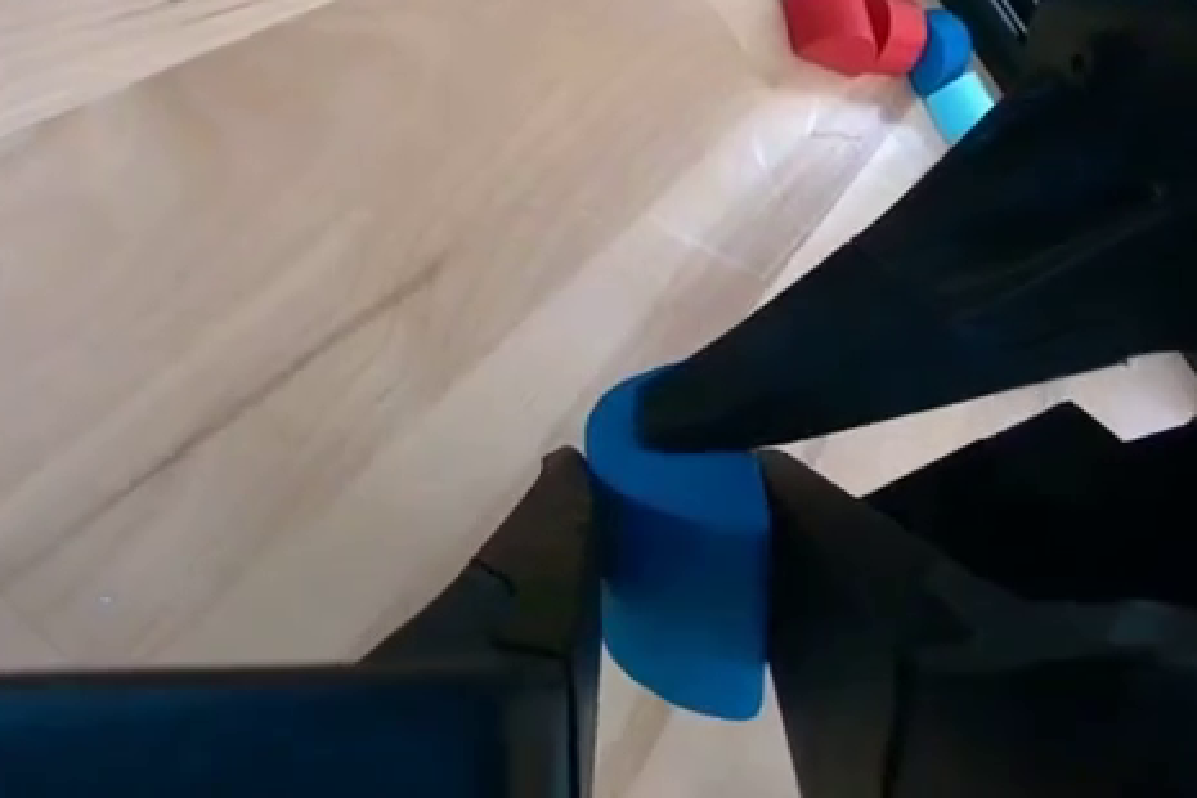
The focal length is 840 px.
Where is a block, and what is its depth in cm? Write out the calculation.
Pixel: (946, 60)
Endpoints: (935, 89), (953, 16)
Apparent span = √((953 - 935)² + (89 - 16)²) = 75 px
Physical span ≈ 3.5 cm
Distance = focal length · physical span / apparent span = 840 · 3.5 / 75 = 39.2 cm
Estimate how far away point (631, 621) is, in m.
0.096
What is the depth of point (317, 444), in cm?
17.0
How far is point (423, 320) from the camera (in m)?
0.193
